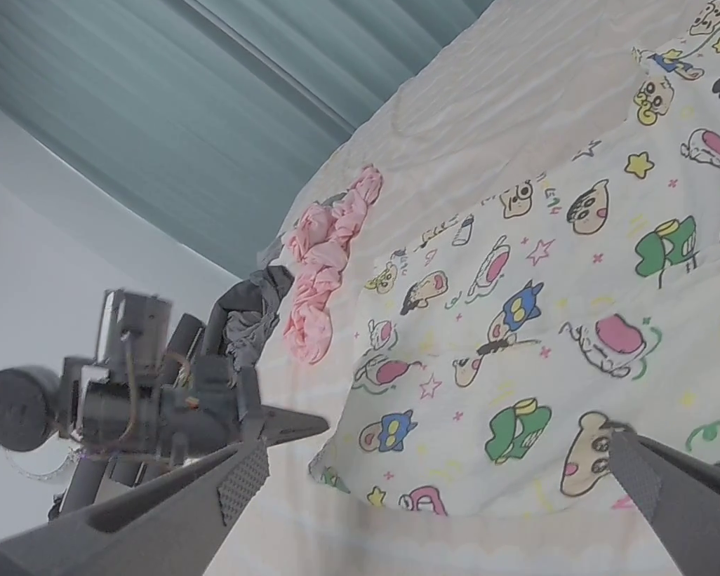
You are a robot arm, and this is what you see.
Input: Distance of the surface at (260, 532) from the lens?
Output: 16.6 in
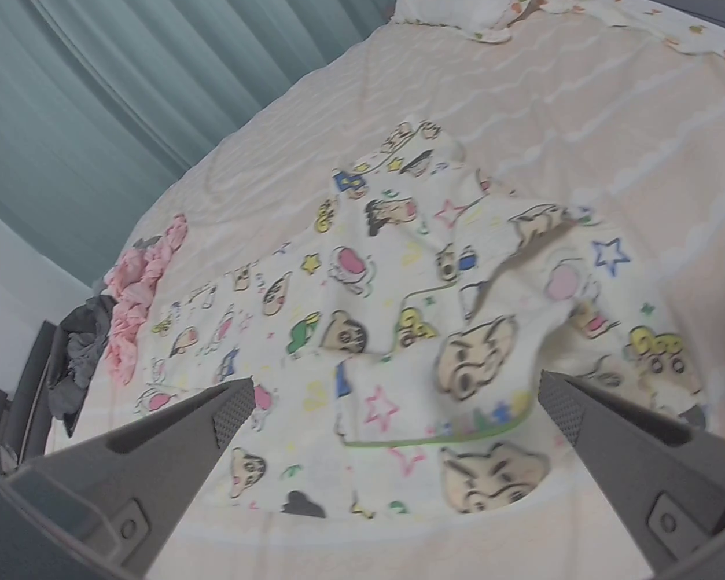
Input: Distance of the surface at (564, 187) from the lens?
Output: 7.8 in
